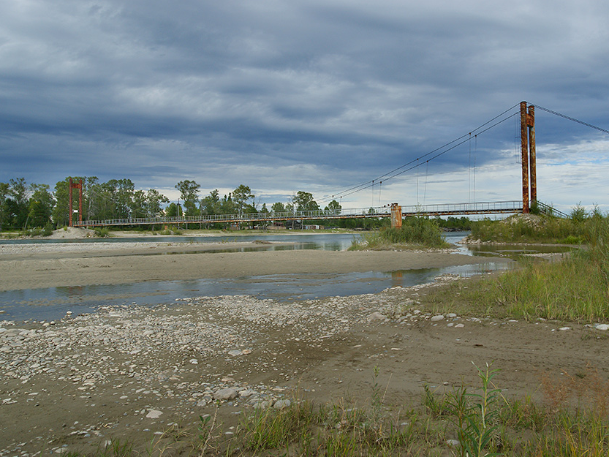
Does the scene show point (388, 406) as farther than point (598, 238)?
No

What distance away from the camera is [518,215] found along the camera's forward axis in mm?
38476

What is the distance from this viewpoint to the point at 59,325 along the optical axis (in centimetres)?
794

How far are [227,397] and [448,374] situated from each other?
2.61 metres

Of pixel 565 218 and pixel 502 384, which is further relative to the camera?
pixel 565 218

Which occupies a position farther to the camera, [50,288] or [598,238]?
[50,288]

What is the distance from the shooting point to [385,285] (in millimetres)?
12816

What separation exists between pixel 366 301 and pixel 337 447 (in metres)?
6.82

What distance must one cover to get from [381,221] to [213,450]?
39.7m

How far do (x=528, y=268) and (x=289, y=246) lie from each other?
121 feet

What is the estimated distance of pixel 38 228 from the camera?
266 ft

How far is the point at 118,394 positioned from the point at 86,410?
404 millimetres

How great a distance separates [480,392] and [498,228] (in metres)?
39.9

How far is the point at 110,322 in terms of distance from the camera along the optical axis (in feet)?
26.5

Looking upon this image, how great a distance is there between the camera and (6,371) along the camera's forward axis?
5334 millimetres

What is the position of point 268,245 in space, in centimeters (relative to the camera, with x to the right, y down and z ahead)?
(-448, 217, 4908)

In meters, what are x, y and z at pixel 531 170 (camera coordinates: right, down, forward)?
(26.07, -6.60, 42.37)

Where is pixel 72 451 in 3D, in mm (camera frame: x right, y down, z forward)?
(-1870, 1803, 3216)

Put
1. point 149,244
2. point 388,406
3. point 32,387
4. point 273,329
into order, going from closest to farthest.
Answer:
point 388,406 → point 32,387 → point 273,329 → point 149,244

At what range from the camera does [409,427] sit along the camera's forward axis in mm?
3020

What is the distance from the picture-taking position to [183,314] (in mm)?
8807

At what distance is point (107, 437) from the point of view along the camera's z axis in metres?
3.44

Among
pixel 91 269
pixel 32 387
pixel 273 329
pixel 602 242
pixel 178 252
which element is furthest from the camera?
pixel 178 252
